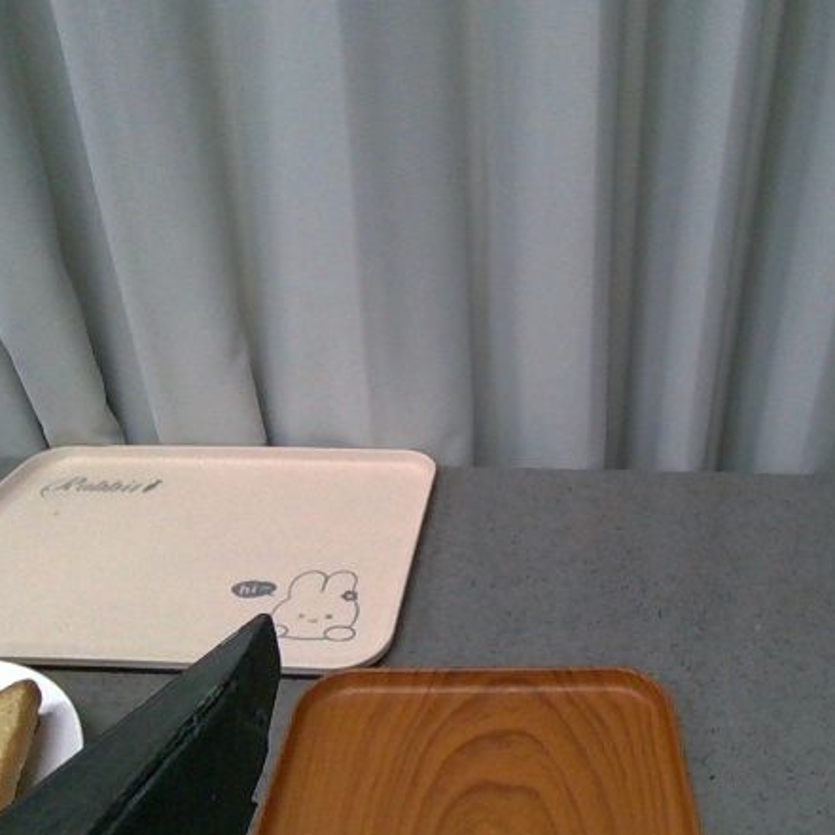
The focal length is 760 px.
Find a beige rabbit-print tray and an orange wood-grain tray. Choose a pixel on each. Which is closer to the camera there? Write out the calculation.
Beige rabbit-print tray: at (129, 553), depth ≈ 57.2 cm
Orange wood-grain tray: at (432, 786), depth ≈ 39.7 cm
Comparison: 39.7 < 57.2
Closer: orange wood-grain tray
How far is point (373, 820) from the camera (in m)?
0.380
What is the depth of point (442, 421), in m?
0.664
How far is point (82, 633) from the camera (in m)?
0.498
